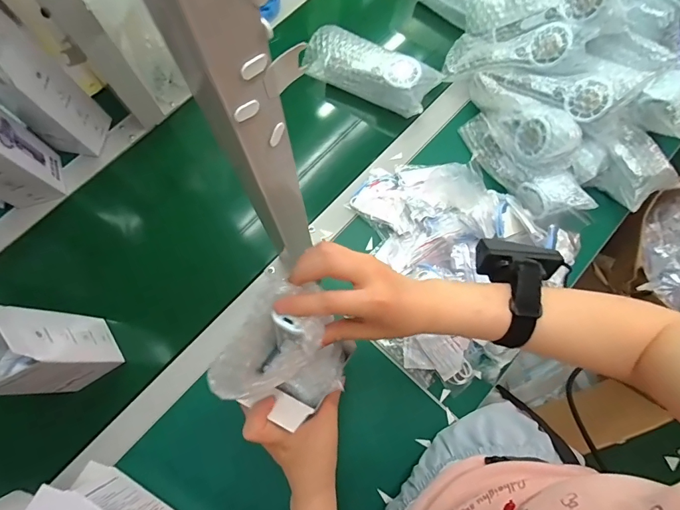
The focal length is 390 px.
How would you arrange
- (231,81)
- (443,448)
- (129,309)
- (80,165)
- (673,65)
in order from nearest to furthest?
(231,81) < (443,448) < (673,65) < (80,165) < (129,309)

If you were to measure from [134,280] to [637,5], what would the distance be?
88.7 centimetres

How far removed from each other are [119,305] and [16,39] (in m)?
0.42

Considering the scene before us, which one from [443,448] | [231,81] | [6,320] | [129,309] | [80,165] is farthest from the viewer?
[129,309]

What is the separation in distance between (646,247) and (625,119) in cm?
55.9

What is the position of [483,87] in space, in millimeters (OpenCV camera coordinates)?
(211, -245, 577)

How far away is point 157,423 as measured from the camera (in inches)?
20.97

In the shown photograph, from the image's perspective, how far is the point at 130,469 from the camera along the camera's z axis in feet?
1.65

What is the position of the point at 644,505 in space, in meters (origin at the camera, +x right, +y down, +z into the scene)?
(0.147, 0.121, 0.189)

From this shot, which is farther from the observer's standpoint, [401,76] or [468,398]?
[401,76]

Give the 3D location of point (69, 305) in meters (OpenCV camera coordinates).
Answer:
(-0.464, 0.086, 0.674)

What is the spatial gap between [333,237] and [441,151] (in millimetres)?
230

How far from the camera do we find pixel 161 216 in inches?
28.17

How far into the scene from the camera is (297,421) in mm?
339

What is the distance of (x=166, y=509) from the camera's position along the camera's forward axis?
46.8cm

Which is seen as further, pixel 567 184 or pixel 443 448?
pixel 567 184

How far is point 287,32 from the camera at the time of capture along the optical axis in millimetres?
758

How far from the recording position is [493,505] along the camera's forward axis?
1.004ft

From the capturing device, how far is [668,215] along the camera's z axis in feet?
3.63

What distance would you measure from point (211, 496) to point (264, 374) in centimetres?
31.6

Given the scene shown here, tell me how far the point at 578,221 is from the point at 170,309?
2.274ft

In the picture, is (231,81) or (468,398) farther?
(468,398)

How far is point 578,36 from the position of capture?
52.9 centimetres
